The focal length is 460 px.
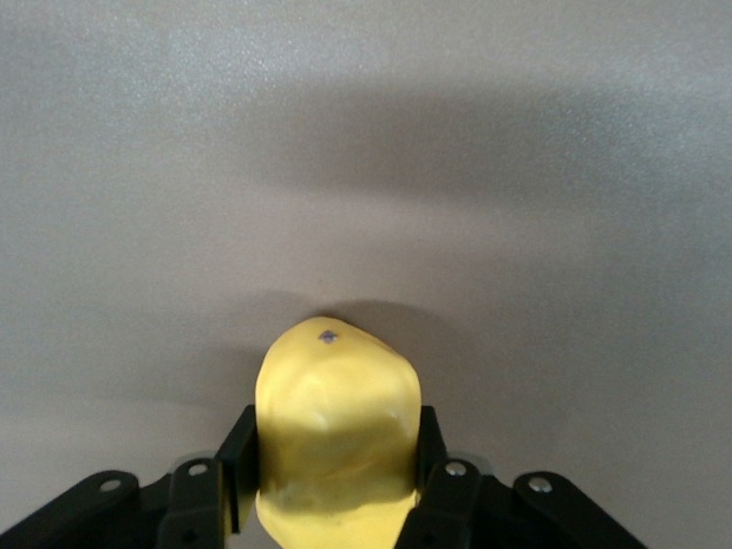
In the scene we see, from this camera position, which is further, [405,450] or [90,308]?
[90,308]

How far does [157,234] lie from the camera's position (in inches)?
6.18

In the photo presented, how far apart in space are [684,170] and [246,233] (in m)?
0.141

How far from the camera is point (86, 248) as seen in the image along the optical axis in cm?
16.0

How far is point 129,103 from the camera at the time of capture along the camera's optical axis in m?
0.143

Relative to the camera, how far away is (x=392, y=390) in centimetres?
13.2

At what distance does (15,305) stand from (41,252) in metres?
0.026

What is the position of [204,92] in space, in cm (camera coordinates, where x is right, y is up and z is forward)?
(-5.0, 5.6, 14.1)

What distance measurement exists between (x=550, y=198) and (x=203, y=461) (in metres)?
0.128

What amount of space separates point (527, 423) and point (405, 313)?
0.216 feet

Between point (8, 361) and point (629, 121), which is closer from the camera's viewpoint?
point (629, 121)

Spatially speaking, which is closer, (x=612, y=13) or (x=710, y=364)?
(x=612, y=13)

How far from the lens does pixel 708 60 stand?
0.130 m

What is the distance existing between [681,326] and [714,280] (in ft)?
0.061

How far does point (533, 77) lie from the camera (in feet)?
0.440

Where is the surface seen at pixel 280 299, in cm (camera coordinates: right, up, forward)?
(-3.0, -0.9, 16.3)

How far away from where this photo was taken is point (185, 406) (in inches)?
7.09

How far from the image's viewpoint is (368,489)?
0.133 meters

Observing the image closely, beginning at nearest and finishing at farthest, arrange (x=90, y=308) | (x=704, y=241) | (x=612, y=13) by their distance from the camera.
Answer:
(x=612, y=13) < (x=704, y=241) < (x=90, y=308)

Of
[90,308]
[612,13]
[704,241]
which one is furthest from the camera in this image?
[90,308]

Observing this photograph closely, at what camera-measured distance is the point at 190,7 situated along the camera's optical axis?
13.3 cm

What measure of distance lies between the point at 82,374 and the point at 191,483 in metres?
0.098

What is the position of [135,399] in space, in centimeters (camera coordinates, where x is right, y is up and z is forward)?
(-9.1, -5.0, 18.0)
